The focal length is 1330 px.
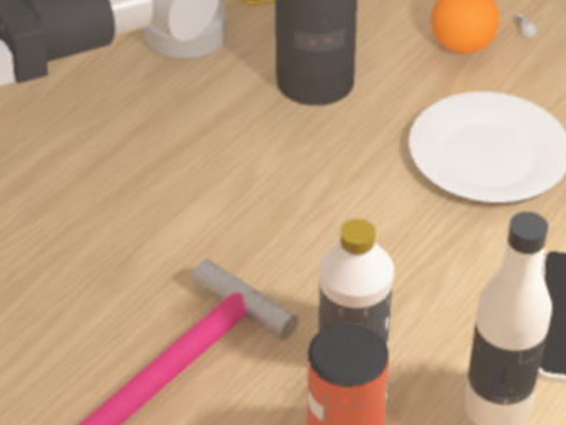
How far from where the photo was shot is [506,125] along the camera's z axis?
1.436 m

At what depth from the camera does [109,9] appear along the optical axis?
1280mm

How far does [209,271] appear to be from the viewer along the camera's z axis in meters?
1.263

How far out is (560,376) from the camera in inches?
46.99

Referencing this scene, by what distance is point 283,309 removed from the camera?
123.0cm

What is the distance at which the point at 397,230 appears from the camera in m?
1.334

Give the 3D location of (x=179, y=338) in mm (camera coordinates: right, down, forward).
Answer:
(-93, 114, 1210)

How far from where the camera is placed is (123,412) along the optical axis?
115.8 centimetres

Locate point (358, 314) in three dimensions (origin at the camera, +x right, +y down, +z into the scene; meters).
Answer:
(0.065, 0.088, 1.151)

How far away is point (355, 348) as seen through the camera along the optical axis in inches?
42.25

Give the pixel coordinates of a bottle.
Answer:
[511, 330]

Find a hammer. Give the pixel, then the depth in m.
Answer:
[146,384], 1.174 m
